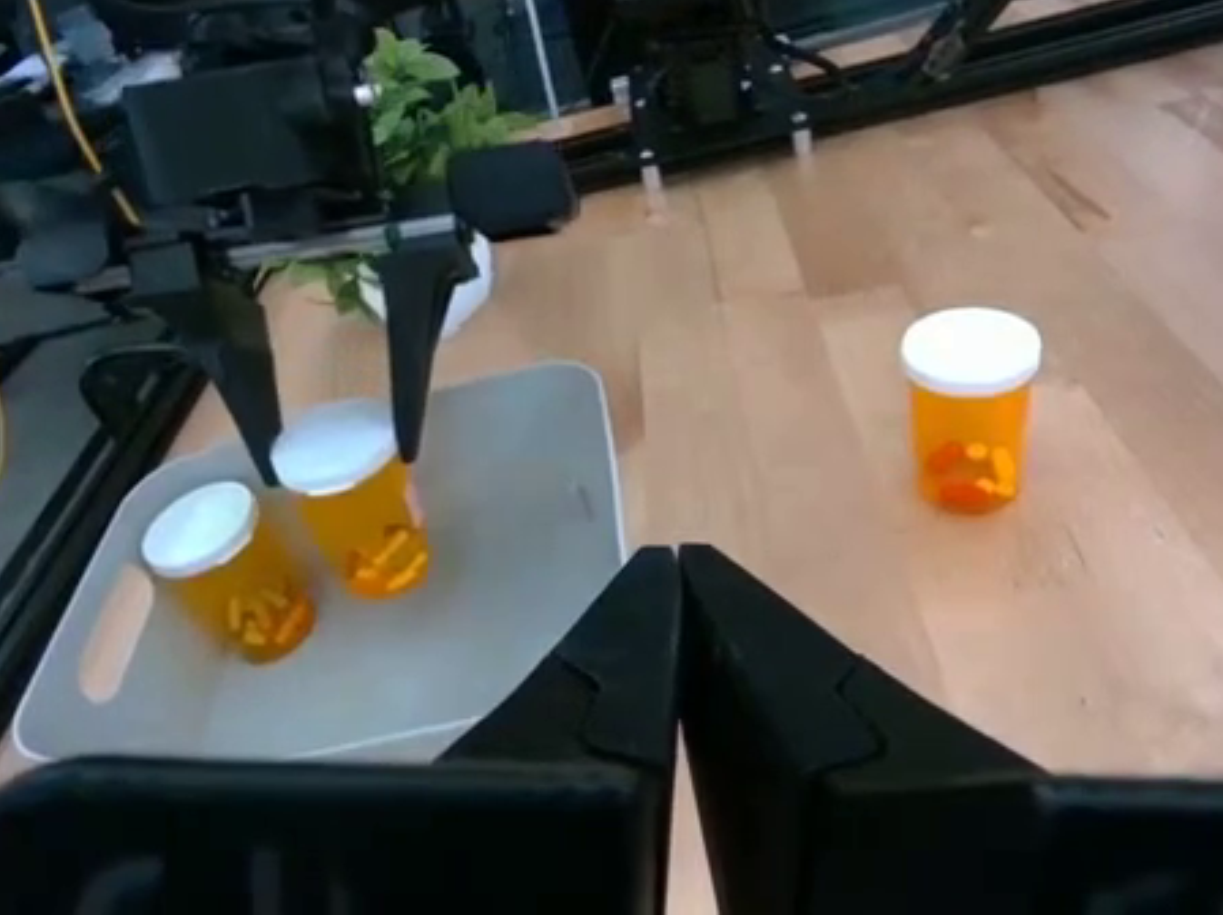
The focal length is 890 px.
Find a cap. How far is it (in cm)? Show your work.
Position in the image: (336, 442)
Edges: (274, 468), (393, 428)
Size in pixels = sqrt((393 - 274)**2 + (468 - 428)**2) = 126 px
True size ~ 4.6 cm
Depth = focal length * true size / size in pixels = 890 * 4.6 / 126 = 32.5 cm
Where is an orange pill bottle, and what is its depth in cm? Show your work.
Position in the image: (973, 347)
Edges: (972, 309), (972, 513)
Size in pixels = 513 - 309 = 204 px
True size ~ 7.5 cm
Depth = focal length * true size / size in pixels = 890 * 7.5 / 204 = 32.7 cm
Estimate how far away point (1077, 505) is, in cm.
32.0
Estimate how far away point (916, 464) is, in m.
0.341
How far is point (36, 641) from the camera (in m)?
0.405
